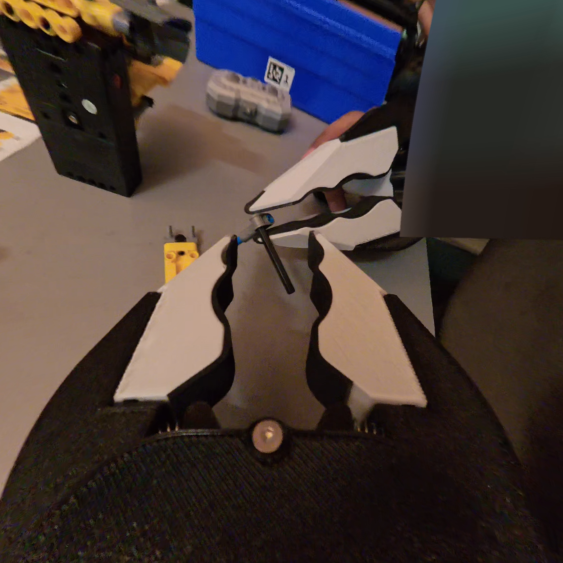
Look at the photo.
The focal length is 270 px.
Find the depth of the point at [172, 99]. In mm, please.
Looks like 308 millimetres.
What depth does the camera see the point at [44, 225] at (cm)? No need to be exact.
It's about 18 centimetres away.
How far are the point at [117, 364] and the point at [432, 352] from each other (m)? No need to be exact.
That's roughly 0.08 metres.
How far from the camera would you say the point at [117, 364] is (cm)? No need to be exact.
The point at [117, 364] sits about 7 centimetres away.
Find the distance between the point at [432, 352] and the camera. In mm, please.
The camera is 76 millimetres from the point at [432, 352].
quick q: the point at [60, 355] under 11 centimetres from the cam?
nope
